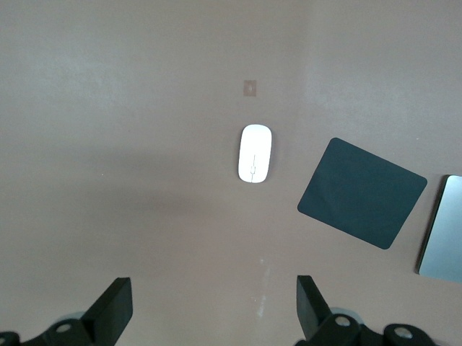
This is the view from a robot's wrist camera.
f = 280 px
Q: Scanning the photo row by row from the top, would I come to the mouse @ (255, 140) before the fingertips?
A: Yes.
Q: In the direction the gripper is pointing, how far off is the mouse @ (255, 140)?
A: 37.8 centimeters.
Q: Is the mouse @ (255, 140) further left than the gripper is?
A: No.
